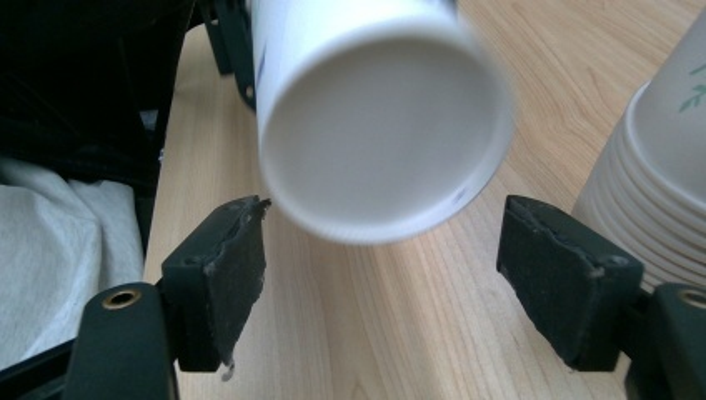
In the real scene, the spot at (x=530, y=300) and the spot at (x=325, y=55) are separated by 7.3 cm, point to point.
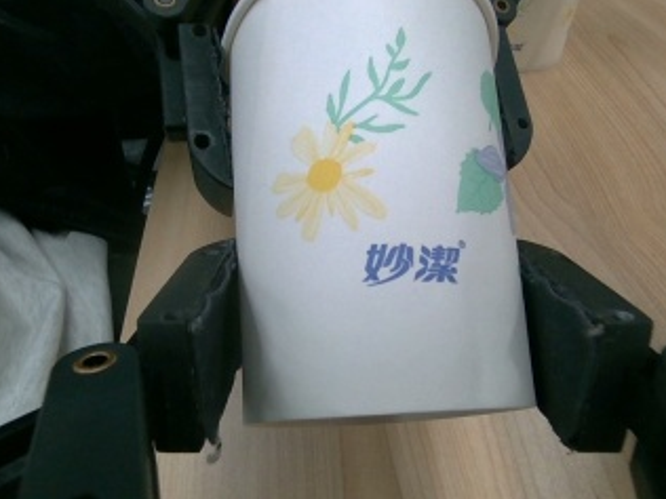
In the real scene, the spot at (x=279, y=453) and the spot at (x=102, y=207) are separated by 25.1 cm, point to point.
